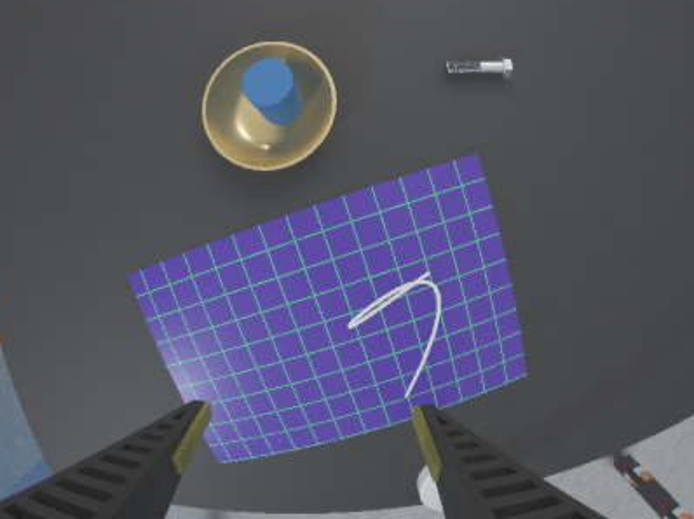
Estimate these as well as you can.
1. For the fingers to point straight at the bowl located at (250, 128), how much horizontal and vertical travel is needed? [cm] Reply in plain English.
The alignment correction needed for the bowl in the tool frame is 6.8 cm to the left and 13.9 cm up.
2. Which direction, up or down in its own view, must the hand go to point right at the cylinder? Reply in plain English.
Pointing the TCP at the cylinder means moving it in the image up.
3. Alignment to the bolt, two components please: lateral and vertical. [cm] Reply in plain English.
The lateral and vertical move bringing the gripper in line with the bolt is 14.7 cm to the right and 20.2 cm up.
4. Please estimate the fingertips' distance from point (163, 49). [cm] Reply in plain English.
Measured at the fingertips, my distance to point (163, 49) is 36.5 cm.
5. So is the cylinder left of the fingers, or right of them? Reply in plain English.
With respect to the fingers, the cylinder is located on the left.
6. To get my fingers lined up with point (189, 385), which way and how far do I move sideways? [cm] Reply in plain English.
The lateral move that lines the hand up with point (189, 385) is 14.8 cm to the left.
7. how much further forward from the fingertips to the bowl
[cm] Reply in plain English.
Depth-wise, along the approach, the bowl lies in front of the fingers by 22.0 cm.
